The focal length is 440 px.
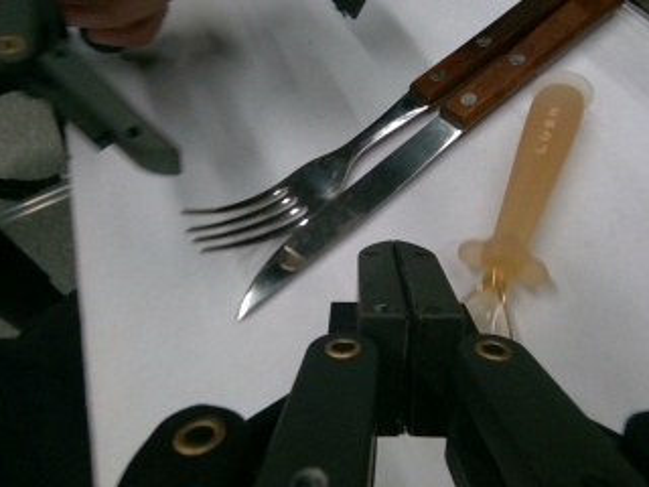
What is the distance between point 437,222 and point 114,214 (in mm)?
134

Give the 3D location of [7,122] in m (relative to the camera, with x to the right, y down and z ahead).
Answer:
(-0.893, -0.341, 1.282)

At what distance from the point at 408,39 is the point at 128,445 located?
19.8 cm

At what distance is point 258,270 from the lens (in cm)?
16.1

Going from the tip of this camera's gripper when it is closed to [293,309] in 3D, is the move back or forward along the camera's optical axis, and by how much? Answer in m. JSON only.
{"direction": "forward", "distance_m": 0.039}

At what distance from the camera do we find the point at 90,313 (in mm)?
169

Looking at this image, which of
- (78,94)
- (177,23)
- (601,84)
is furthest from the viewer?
(177,23)

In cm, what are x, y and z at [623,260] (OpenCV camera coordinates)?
(9.4, 0.5, 13.3)

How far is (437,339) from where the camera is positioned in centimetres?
7.2

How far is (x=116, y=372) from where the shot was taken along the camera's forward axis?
0.15 m

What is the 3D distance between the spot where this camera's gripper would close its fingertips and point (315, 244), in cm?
5.0

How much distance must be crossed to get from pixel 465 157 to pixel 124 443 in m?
0.15

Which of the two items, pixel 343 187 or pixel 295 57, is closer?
pixel 343 187

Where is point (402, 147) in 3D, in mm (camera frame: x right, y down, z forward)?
(30, -37, 168)

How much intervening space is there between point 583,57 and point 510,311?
11.8cm

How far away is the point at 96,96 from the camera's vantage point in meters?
0.12

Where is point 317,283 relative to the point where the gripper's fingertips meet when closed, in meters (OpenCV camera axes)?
(-0.017, 0.005, 0.042)

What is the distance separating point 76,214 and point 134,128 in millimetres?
92

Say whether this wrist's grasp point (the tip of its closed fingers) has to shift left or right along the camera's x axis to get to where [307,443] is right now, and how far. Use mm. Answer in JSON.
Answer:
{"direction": "left", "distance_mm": 17}

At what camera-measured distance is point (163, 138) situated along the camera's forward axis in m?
0.12

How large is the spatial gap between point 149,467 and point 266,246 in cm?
11.7

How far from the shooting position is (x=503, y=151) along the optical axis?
0.532 ft

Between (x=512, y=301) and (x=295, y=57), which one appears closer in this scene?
(x=512, y=301)

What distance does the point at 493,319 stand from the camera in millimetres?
132

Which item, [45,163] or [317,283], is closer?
[317,283]

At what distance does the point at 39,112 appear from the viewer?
1.27m

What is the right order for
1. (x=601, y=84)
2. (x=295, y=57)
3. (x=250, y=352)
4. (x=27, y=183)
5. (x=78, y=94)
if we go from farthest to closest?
1. (x=27, y=183)
2. (x=295, y=57)
3. (x=601, y=84)
4. (x=250, y=352)
5. (x=78, y=94)
